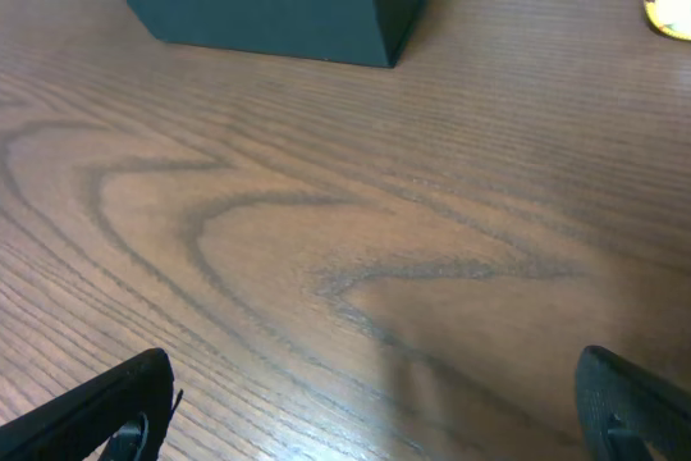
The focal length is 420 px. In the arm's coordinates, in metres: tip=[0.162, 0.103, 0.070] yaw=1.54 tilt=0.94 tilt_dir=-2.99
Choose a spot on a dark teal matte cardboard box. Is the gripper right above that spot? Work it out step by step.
Dark teal matte cardboard box: at (344, 31)
Spot straight below the gripper: (418, 411)
Error right in the image: about -0.029 m
Error up in the image: about 0.200 m
Image right, in the arm's axes = (cos(yaw), sin(yaw)) = (cos(1.54), sin(1.54)) = (0.031, 1.000)
Image up, in the arm's axes = (-sin(yaw), cos(yaw)) = (-1.000, 0.031)
Move = error right * image right + error up * image up = -0.029 * (0.031, 1.000) + 0.200 * (-1.000, 0.031) = (-0.201, -0.023) m
New position = tip + move = (0.162, 0.103) + (-0.201, -0.023) = (-0.039, 0.080) m
Length of the move = sqrt((-0.201)^2 + (-0.023)^2) = 0.202 m
Lined up (within 0.02 m)? 0.202 >= 0.02, so no
